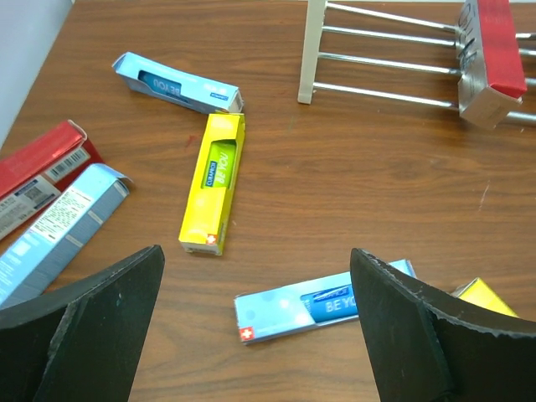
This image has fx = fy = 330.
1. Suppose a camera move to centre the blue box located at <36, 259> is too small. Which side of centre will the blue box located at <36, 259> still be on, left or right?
left
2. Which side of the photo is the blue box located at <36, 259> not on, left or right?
right
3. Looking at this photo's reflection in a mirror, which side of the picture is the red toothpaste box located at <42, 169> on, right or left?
right
